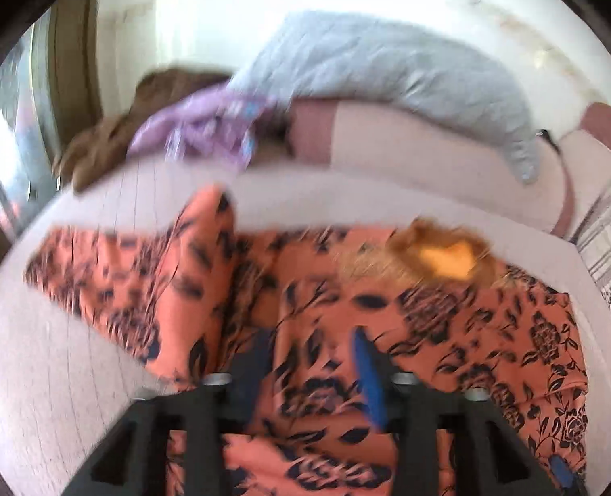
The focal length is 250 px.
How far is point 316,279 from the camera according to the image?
0.742 feet

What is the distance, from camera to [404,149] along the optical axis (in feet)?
1.434

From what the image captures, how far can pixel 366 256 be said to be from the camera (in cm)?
25.2

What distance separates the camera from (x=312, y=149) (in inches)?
18.75

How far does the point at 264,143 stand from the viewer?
497 mm

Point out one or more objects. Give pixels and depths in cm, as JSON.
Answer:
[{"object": "garment", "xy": [451, 334], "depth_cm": 18.8}]

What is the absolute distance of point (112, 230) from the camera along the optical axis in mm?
276

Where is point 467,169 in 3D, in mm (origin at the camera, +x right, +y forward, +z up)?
(333, 421, 169)

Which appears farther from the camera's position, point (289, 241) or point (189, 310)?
point (289, 241)

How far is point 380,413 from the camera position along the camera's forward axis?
6.3 centimetres

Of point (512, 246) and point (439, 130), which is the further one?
point (439, 130)

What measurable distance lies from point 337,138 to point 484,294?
14.94 inches

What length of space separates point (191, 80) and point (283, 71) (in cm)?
40.7

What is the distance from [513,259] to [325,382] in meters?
0.343

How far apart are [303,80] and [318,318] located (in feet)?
1.255

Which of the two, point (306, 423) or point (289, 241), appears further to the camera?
point (289, 241)

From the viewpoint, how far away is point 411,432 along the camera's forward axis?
0.161 feet

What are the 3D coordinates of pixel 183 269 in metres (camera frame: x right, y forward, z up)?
(-0.082, 0.154, -0.014)
